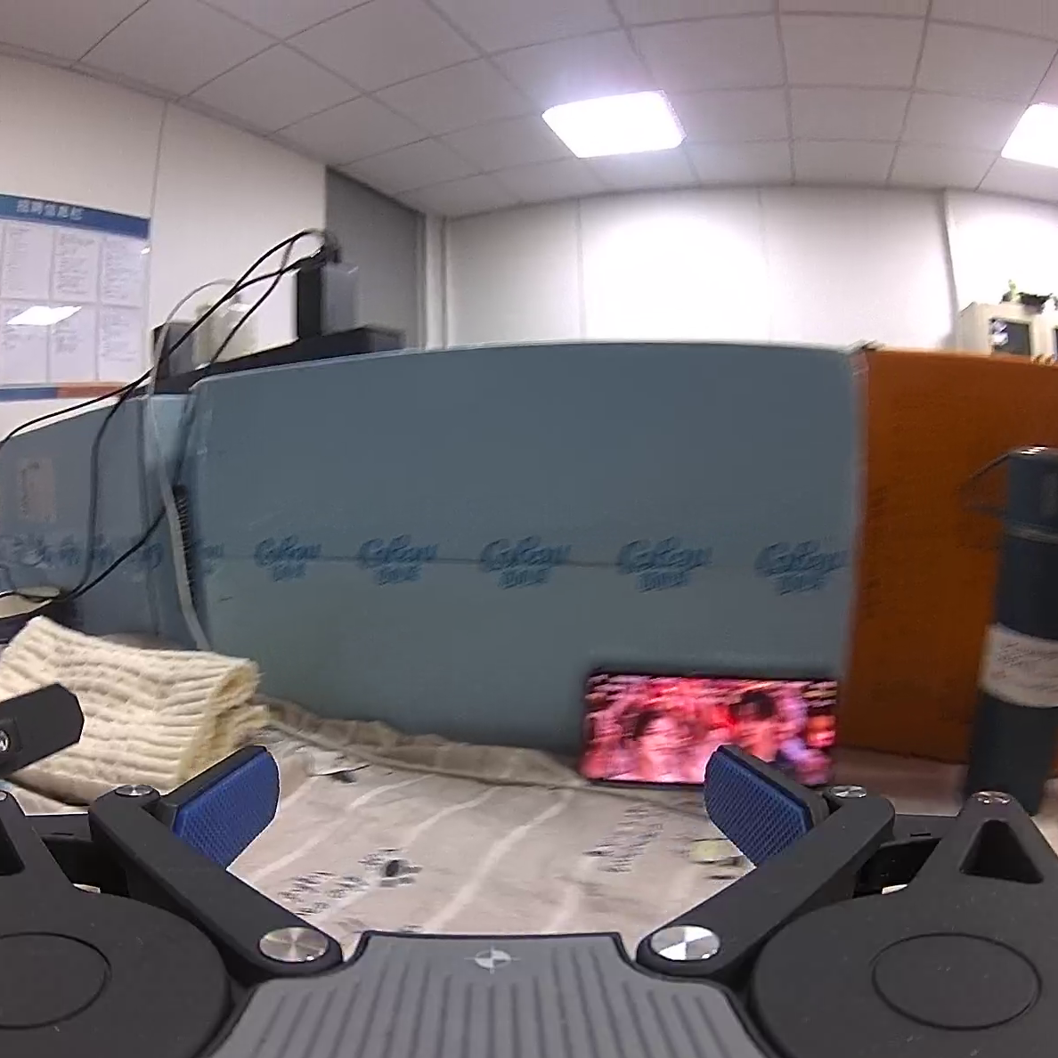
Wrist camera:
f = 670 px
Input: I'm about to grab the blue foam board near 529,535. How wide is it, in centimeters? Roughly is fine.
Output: roughly 26 centimeters
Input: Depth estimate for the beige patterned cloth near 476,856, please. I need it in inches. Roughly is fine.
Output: roughly 13 inches
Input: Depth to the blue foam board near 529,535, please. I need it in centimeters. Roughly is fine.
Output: roughly 42 centimeters
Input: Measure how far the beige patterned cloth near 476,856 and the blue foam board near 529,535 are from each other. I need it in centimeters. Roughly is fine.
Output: roughly 20 centimeters
